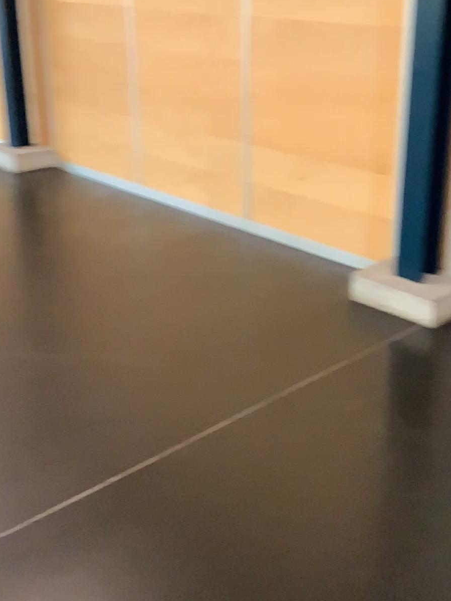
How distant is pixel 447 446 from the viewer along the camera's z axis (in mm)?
2817

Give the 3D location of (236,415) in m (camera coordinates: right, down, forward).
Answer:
(0.04, 0.43, 3.04)

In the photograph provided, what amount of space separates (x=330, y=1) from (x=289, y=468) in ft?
8.43

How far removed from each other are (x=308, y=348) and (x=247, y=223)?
1.56m

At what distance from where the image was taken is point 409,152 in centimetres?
364

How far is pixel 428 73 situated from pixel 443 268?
954 millimetres

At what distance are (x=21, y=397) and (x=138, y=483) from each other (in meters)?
0.76

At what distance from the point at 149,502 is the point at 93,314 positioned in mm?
1511

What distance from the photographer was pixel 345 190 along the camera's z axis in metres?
4.37

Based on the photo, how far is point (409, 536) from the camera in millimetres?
2389

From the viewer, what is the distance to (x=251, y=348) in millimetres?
3548

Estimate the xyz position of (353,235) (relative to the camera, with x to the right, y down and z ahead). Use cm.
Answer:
(72, -37, 443)

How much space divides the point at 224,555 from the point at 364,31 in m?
2.77

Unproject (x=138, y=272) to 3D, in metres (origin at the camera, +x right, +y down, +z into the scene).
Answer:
(-0.48, -0.15, 4.39)

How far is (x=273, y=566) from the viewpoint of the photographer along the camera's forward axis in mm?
2293

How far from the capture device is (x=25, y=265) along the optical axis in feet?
14.8

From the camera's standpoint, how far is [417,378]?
3.28 meters

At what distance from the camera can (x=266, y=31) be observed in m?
4.48
